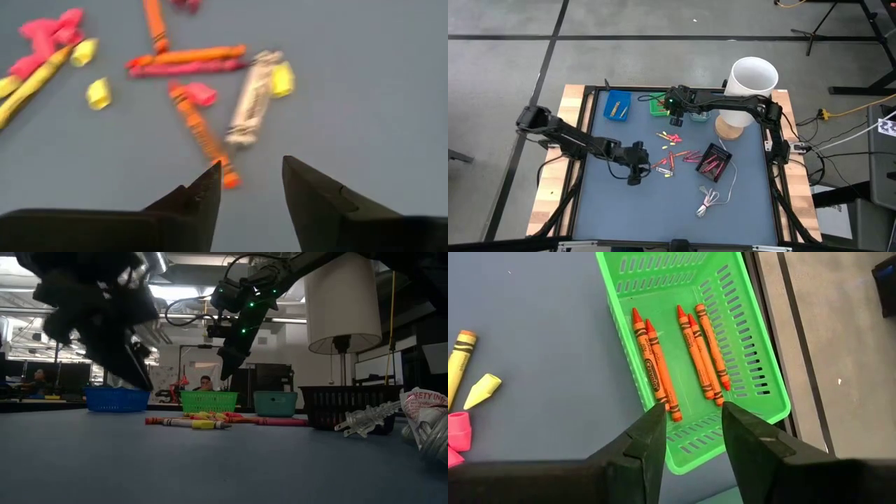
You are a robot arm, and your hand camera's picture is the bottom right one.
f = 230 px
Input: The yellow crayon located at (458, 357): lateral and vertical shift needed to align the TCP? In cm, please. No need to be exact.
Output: Left: 15 centimetres; up: 2 centimetres.
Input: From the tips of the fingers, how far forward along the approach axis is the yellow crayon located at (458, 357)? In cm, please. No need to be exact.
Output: Around 4 centimetres.
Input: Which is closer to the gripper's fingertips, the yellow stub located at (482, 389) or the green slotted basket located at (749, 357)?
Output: The green slotted basket.
